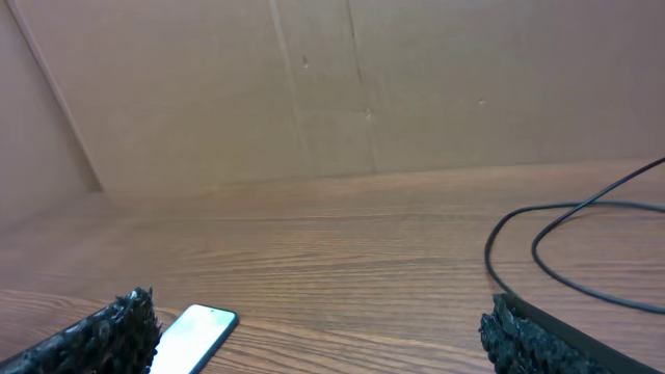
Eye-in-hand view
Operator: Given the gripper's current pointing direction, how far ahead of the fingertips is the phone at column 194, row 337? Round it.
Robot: Roughly 18 cm
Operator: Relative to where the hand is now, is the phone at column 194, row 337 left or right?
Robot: Left
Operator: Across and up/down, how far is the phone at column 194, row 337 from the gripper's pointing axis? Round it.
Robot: 14 cm left, 22 cm down
